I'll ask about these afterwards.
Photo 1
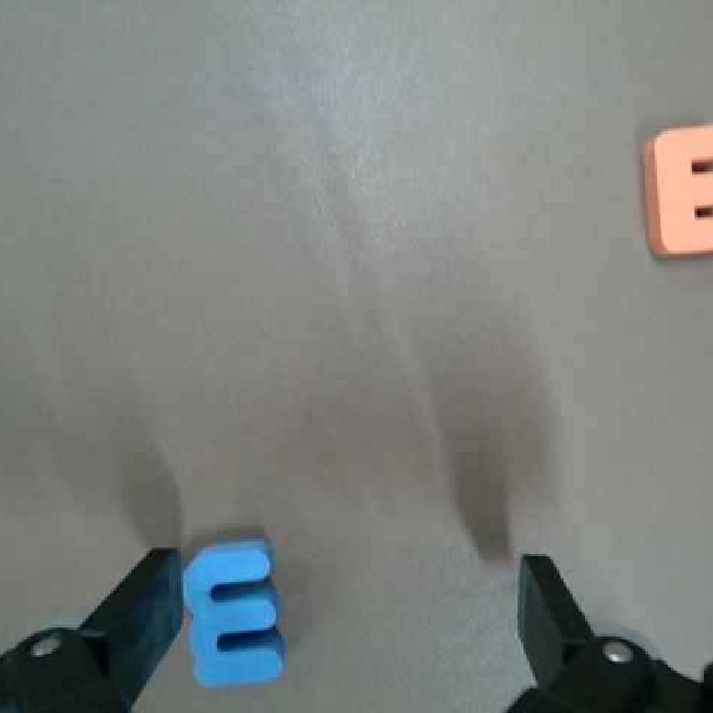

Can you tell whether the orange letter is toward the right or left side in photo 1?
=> Right
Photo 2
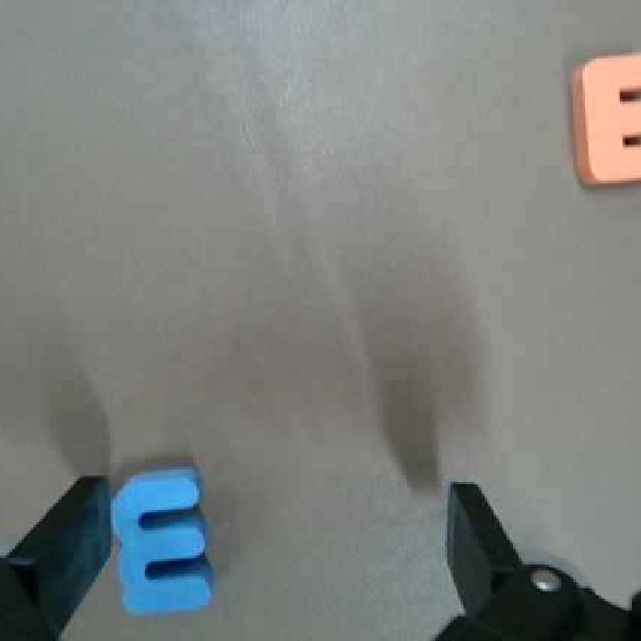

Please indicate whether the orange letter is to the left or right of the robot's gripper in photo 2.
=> Right
